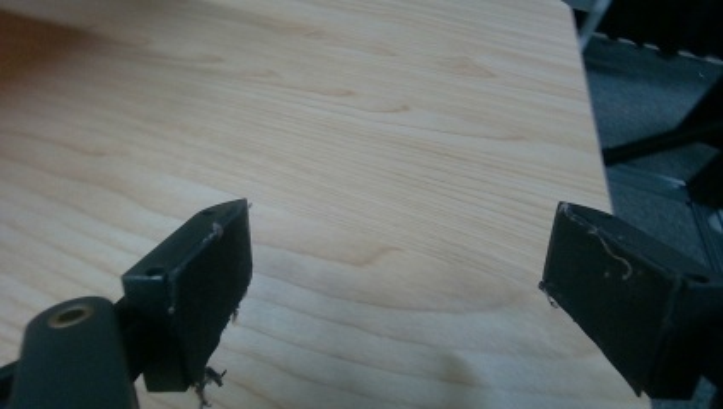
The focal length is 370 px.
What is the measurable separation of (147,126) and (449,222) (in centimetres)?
14.9

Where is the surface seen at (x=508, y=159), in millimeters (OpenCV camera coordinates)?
(76, -23, 191)

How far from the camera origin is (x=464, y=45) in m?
0.273

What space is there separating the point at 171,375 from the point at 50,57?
23.1 centimetres

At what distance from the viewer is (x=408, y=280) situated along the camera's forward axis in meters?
0.138

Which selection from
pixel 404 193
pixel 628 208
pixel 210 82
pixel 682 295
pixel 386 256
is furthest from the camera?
pixel 628 208

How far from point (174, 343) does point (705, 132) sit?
150.1cm

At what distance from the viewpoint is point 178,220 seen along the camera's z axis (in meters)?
0.144

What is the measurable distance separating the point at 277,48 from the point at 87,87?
0.109 metres

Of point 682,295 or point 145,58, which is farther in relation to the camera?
point 145,58

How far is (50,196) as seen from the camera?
14.5cm

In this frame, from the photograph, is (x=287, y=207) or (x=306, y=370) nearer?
(x=306, y=370)

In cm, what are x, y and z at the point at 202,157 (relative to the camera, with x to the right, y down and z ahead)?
(-7.2, -2.1, 16.8)

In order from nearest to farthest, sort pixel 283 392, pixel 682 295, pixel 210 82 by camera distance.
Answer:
pixel 682 295, pixel 283 392, pixel 210 82

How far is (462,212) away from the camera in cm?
16.3

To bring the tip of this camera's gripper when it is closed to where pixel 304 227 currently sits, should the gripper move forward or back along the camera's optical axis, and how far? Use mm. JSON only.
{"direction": "forward", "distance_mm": 36}

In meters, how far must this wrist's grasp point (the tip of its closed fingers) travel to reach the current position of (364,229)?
0.040

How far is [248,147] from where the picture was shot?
0.176 m

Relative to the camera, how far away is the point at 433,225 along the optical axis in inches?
6.15

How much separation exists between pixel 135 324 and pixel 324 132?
0.140m

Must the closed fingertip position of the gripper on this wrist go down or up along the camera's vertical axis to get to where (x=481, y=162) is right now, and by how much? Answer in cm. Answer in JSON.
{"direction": "up", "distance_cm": 2.7}

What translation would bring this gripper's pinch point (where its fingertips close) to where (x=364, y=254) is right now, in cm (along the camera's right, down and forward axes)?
(-0.8, 1.3, 3.0)

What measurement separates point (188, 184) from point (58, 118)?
0.264ft

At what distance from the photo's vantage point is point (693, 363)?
0.211 feet

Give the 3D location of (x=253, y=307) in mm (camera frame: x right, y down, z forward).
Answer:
(-36, 35, 124)

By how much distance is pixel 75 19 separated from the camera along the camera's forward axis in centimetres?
23.9
